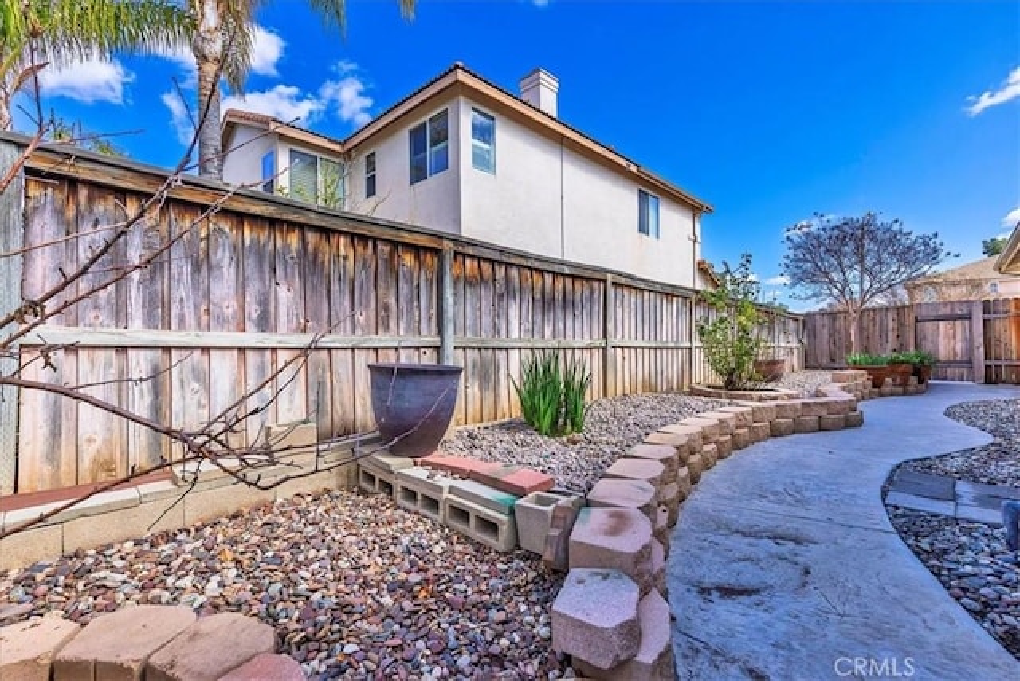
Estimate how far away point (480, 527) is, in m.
2.141
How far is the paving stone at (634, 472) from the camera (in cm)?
239.6
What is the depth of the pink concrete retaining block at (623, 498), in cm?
207.4
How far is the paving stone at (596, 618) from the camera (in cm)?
136.1
